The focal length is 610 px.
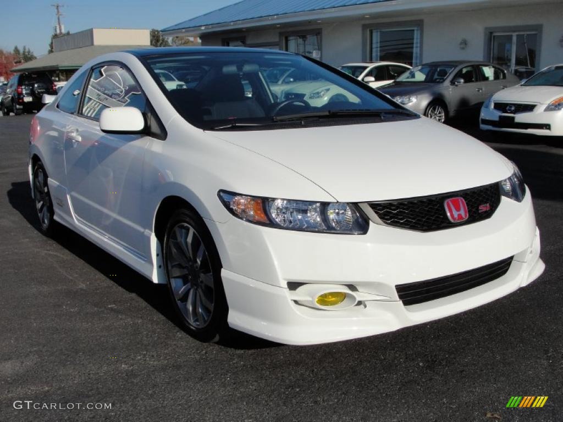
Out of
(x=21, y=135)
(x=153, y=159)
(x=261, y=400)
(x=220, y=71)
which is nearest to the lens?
(x=261, y=400)

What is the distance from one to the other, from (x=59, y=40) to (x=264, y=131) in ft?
274

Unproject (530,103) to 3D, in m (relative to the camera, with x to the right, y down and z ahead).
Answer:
(4.22, -1.83, 10.37)

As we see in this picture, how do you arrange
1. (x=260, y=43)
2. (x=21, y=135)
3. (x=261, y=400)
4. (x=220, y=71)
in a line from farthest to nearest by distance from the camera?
1. (x=260, y=43)
2. (x=21, y=135)
3. (x=220, y=71)
4. (x=261, y=400)

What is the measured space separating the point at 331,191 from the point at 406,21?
17.2 m

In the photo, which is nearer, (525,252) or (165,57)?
(525,252)

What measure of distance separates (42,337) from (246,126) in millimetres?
1688

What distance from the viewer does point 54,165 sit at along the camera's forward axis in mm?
4941

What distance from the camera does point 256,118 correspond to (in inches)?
145

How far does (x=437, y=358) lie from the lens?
313cm

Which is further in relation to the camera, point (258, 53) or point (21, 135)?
point (21, 135)

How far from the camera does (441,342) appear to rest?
330 cm

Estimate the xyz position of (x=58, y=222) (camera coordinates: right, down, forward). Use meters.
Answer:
(-1.93, 0.10, 5.30)

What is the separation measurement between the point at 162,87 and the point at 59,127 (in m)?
1.52

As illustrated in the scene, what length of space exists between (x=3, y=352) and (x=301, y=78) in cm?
267

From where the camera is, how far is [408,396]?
9.14 ft

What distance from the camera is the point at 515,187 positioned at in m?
3.37

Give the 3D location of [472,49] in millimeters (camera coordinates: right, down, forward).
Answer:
(5312, -4501, 17000)

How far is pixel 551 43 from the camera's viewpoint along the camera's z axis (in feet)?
49.6

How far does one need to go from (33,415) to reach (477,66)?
509 inches

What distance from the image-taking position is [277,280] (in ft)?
9.06

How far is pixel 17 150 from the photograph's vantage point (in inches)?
489

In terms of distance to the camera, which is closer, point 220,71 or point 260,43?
point 220,71
